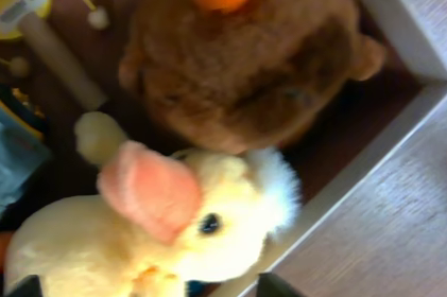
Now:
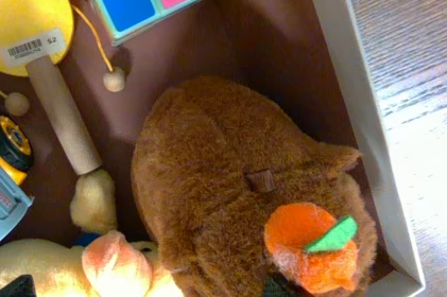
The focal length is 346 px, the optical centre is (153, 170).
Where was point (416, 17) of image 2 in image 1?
out of view
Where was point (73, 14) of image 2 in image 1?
out of view
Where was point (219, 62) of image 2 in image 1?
out of view
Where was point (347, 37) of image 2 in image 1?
out of view
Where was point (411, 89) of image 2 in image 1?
out of view
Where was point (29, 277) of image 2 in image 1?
on the gripper
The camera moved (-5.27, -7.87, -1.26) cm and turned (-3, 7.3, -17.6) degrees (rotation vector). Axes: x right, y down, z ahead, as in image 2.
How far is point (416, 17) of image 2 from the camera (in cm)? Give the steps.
In image 1: out of view, so can't triangulate
Depth by eye ≈ 19.4 cm
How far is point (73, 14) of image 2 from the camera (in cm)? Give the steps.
In image 1: out of view, so can't triangulate
Depth by eye ≈ 16.3 cm
